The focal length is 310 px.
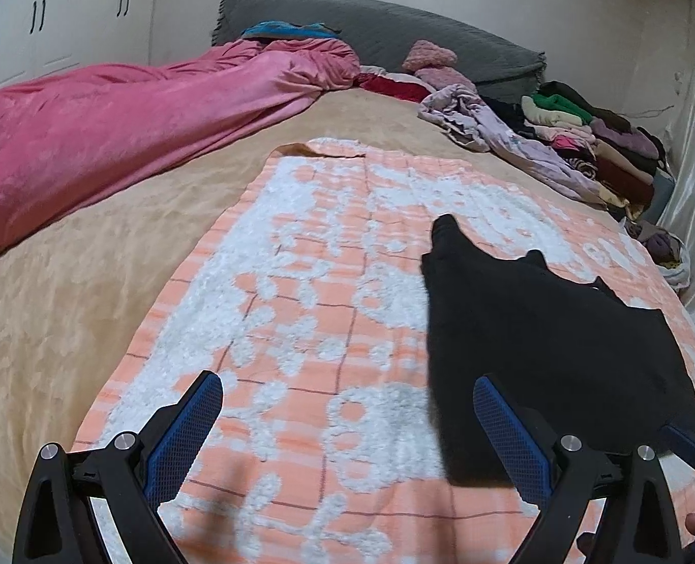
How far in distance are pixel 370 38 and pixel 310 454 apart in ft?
6.74

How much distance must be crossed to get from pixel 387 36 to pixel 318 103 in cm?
110.3

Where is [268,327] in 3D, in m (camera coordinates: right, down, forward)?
(-0.056, 0.032, 0.217)

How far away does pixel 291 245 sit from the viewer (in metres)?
0.29

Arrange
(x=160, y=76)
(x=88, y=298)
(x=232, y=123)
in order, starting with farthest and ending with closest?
(x=160, y=76)
(x=232, y=123)
(x=88, y=298)

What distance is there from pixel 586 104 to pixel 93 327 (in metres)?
2.16

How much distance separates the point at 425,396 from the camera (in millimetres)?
191

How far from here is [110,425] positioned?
0.13m

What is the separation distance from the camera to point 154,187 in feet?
1.17

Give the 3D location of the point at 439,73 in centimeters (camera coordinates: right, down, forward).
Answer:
(48.5, -111.5, 134.8)

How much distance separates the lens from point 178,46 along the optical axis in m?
1.65

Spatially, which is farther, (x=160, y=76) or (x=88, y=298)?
(x=160, y=76)

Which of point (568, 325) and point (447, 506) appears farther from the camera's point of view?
point (568, 325)

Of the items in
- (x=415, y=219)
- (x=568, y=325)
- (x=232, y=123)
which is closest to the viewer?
(x=568, y=325)

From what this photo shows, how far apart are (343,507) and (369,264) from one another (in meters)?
0.20

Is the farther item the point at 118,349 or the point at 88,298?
the point at 88,298

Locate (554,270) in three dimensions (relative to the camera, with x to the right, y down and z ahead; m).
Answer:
(0.287, -0.017, 0.364)

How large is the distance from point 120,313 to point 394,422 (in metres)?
0.22

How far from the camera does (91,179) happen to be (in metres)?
0.30

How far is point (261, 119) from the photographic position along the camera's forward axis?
0.60 metres

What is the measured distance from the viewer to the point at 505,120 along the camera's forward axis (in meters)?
1.48

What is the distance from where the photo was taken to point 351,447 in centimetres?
15.9
